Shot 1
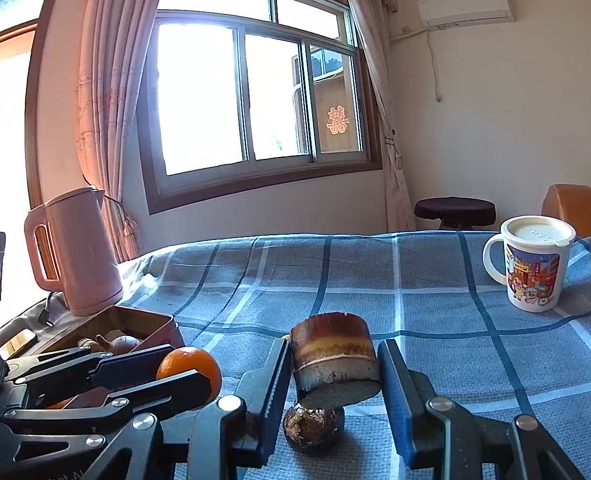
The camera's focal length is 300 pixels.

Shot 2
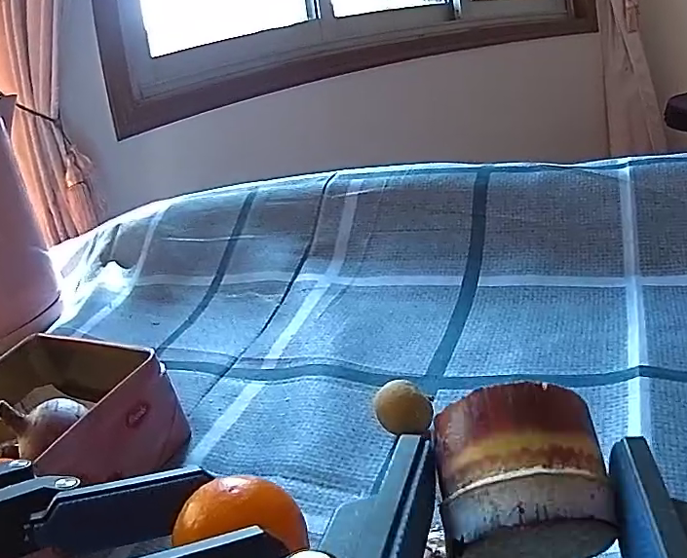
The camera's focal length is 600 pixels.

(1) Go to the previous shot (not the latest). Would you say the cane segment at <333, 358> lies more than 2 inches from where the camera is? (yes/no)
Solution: Yes.
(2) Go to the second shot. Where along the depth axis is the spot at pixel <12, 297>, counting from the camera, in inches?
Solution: 19.9
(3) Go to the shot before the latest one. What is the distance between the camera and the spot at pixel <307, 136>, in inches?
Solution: 76.0
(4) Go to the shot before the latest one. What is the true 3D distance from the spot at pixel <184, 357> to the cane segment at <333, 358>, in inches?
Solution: 3.5
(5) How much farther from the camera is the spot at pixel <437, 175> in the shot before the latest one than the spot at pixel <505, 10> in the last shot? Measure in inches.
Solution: 14.7
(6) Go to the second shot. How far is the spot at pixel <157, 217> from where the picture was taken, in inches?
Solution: 22.1
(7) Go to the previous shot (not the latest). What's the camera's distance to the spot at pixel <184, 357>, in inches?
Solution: 5.6
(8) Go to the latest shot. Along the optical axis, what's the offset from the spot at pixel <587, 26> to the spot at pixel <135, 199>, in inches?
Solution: -31.0
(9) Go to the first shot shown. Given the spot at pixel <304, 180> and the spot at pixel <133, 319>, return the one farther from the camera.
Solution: spot at pixel <304, 180>
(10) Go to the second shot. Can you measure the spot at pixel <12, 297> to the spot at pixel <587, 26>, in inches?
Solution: 88.0
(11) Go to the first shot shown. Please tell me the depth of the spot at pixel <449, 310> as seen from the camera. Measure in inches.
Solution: 12.2
